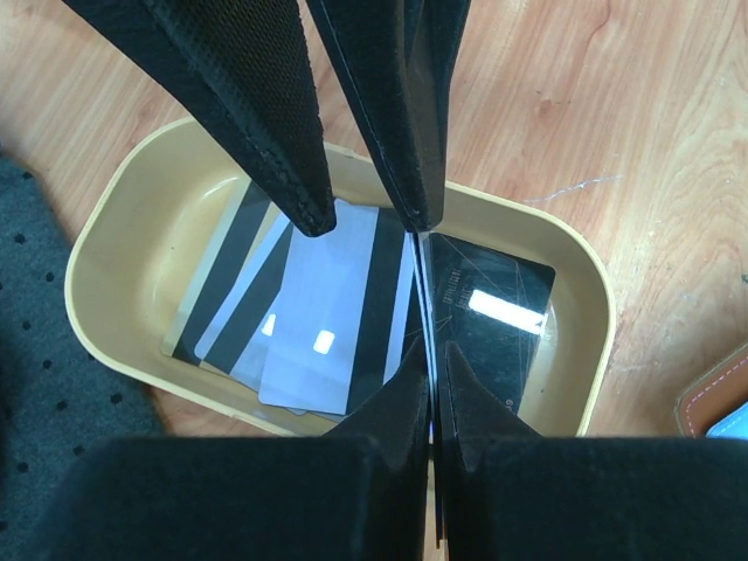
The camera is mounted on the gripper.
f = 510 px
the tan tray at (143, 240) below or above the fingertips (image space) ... above
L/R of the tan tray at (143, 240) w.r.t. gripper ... left
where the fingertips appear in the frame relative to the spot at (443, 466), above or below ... above
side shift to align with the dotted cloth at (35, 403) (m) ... left by 0.161
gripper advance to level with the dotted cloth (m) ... 0.006
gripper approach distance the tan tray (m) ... 0.066
